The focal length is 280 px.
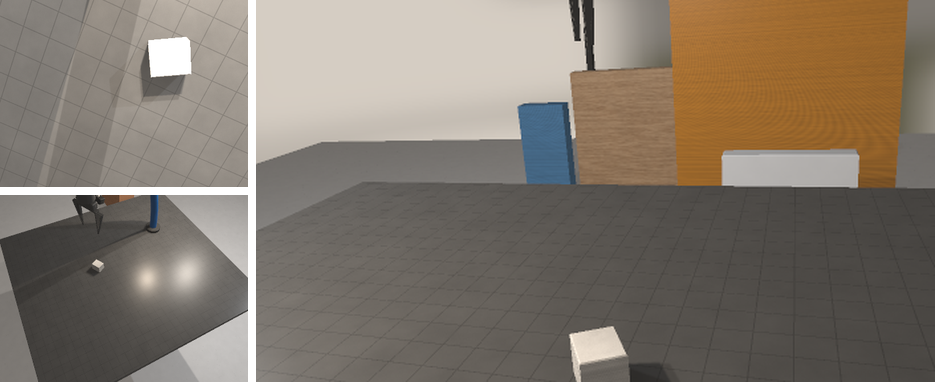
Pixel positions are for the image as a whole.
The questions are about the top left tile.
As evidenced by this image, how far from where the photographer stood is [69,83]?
39.6 centimetres

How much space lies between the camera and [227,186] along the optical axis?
0.42m

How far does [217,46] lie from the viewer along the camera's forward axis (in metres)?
0.36

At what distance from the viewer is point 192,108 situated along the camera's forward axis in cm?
38.9

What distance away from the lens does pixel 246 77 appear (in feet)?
1.21

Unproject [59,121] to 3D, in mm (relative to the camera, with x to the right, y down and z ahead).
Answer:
(-94, 41, 416)

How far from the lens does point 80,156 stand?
1.413ft

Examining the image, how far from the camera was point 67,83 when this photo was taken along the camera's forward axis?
0.40m

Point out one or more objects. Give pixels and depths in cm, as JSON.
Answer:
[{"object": "block", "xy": [169, 57], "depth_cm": 33.1}]

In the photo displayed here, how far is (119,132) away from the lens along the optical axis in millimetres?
412

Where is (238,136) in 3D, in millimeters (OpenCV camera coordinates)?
(163, 60, 396)

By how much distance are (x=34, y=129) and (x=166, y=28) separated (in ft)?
0.79
